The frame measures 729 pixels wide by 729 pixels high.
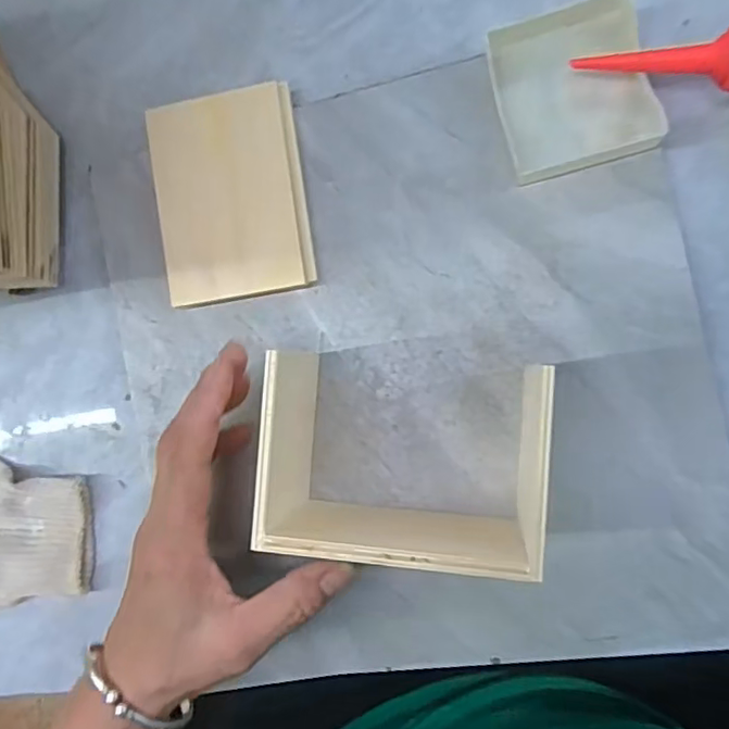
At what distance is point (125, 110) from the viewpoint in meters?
0.349

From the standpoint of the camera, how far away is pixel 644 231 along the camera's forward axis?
0.301m

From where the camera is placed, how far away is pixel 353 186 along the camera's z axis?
0.324m

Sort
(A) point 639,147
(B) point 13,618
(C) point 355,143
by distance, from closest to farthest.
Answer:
(A) point 639,147 → (C) point 355,143 → (B) point 13,618

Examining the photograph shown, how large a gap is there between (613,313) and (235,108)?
8.68 inches

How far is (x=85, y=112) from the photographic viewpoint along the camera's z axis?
355mm

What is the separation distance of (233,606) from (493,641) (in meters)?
0.139

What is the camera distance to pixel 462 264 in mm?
315

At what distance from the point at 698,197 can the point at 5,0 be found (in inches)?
16.33

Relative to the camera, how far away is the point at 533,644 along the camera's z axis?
0.310m

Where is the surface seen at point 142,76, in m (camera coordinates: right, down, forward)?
(-0.127, -0.165, 0.350)

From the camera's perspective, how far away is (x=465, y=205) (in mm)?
316

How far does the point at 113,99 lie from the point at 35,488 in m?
0.226

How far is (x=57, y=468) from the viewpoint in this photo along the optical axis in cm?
36.3

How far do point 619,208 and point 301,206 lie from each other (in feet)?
0.529

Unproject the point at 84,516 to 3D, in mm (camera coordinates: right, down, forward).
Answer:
(-160, 87, 350)

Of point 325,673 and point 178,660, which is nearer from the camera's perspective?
point 178,660

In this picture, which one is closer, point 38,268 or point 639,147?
point 639,147

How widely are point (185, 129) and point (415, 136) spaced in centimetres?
12.2

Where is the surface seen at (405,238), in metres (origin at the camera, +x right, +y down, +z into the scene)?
(0.022, -0.066, 0.320)

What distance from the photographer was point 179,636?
0.255 metres

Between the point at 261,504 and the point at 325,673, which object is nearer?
the point at 261,504

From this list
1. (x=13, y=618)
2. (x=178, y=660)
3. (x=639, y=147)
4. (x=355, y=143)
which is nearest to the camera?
(x=178, y=660)
